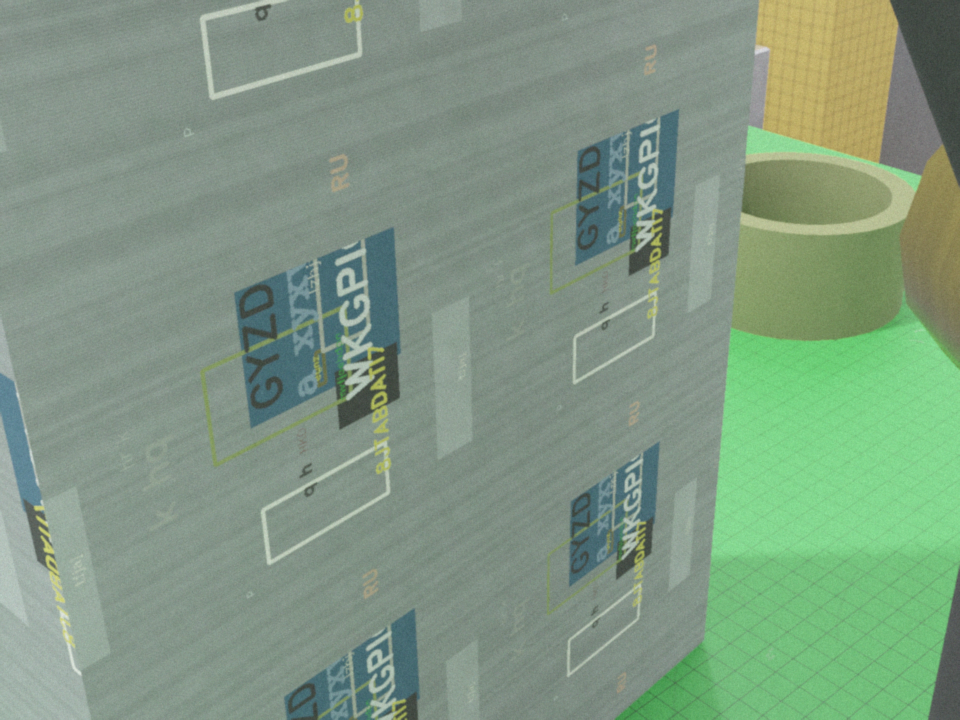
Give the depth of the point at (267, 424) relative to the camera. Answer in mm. 215
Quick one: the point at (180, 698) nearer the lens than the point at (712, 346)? yes
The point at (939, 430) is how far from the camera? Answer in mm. 473
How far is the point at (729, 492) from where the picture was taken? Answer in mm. 441
